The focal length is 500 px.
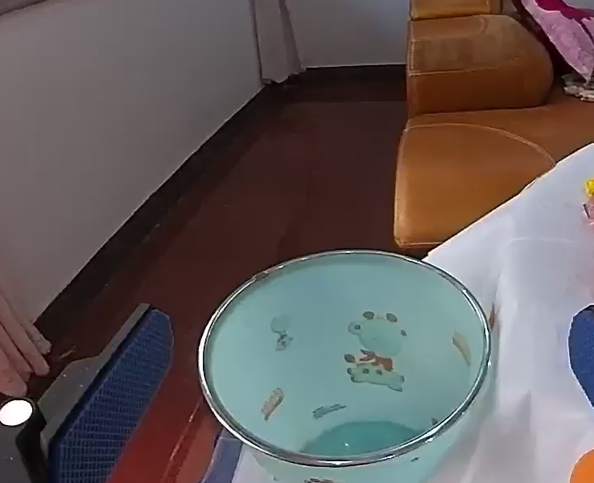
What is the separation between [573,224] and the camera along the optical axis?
1.348 feet

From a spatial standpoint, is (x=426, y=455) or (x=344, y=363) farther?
(x=344, y=363)

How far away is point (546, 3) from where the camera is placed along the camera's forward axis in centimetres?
137.1

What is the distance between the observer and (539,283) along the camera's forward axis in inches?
14.08

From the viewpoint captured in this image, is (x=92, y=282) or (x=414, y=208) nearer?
(x=414, y=208)

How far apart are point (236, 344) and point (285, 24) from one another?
2.44 meters

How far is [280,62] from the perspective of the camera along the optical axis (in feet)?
8.53

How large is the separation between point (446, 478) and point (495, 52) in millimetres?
1231

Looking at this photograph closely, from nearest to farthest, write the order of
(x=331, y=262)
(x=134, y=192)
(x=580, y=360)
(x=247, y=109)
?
(x=580, y=360) < (x=331, y=262) < (x=134, y=192) < (x=247, y=109)

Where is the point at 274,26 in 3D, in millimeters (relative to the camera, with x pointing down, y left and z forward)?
(-1136, 146, 2487)

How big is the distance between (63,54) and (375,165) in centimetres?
126.7

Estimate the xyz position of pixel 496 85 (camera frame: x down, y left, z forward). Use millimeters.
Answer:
(-425, -547, 1246)

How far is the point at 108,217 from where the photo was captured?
1511 mm

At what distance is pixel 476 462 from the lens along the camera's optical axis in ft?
0.95

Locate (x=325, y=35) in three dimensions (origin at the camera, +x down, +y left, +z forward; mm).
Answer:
(-1180, -145, 2681)

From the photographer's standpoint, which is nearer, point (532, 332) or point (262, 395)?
point (532, 332)

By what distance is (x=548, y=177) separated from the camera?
0.49m

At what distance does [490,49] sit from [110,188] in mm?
1229

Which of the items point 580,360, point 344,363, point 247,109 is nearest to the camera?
point 580,360

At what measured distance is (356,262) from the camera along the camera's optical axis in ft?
1.49

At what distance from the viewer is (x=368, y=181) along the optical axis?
6.166 ft

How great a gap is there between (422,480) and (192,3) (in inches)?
78.77

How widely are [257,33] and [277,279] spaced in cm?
237.4
